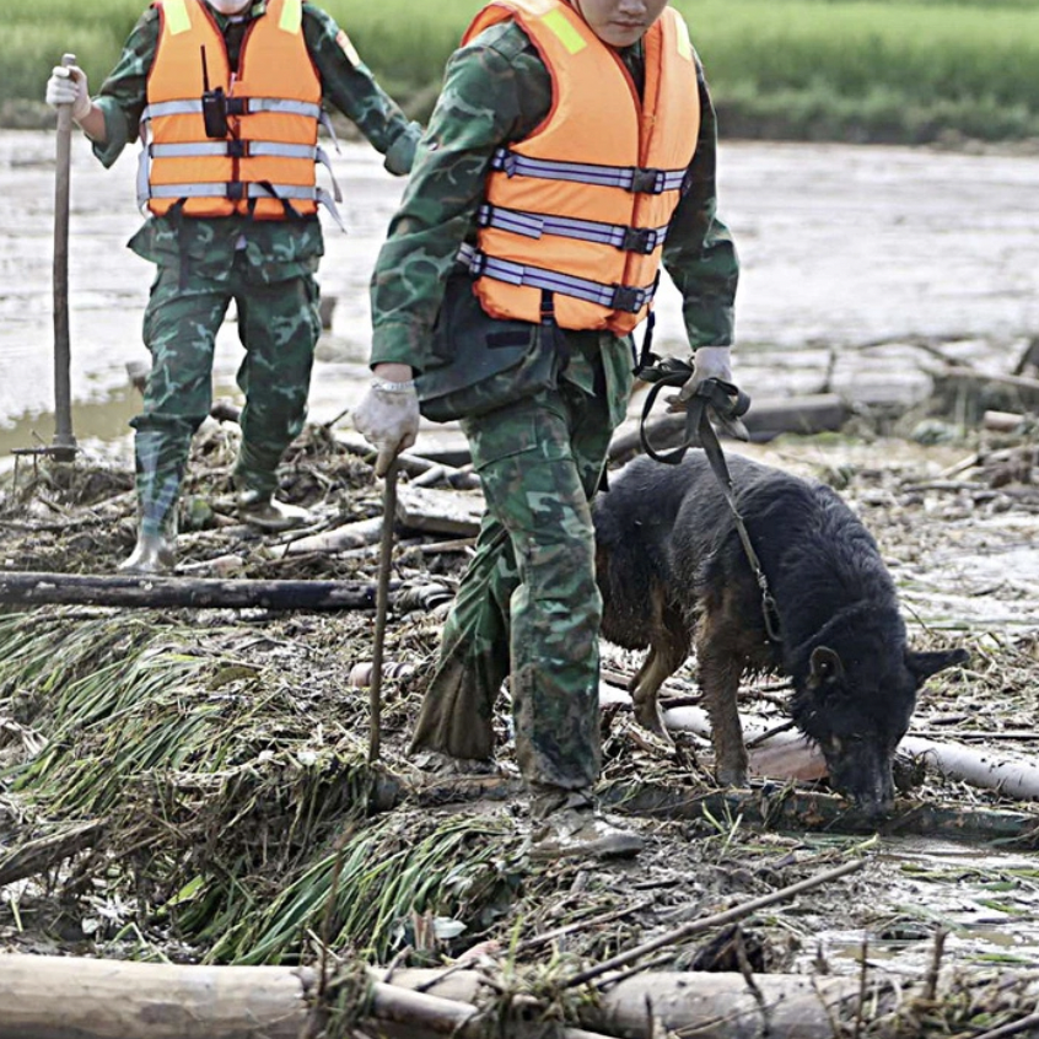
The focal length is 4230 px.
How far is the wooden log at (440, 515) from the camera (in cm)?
1511.7
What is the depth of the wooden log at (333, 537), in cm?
1511.7
